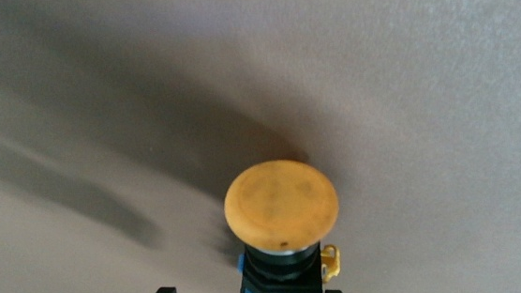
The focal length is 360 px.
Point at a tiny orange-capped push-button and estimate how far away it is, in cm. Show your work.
Location: (281, 203)
Endpoints: (225, 205), (337, 205)
Apparent size = 337 - 225 = 112 px
Physical size ≈ 3.7 cm
Depth = focal length · physical size / apparent size = 360 · 3.7 / 112 = 11.9 cm
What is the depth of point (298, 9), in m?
0.10
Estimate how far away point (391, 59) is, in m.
0.11
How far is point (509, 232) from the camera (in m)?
0.16
